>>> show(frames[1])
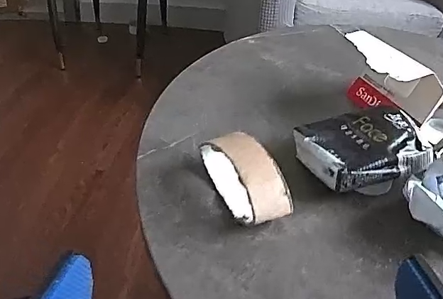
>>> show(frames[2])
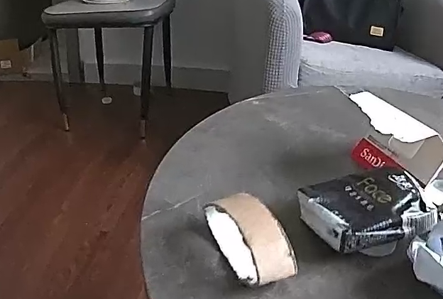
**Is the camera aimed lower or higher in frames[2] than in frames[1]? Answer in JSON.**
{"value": "higher"}

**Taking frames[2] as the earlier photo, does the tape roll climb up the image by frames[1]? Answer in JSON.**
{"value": "yes"}

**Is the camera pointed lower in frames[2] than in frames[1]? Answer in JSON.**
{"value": "no"}

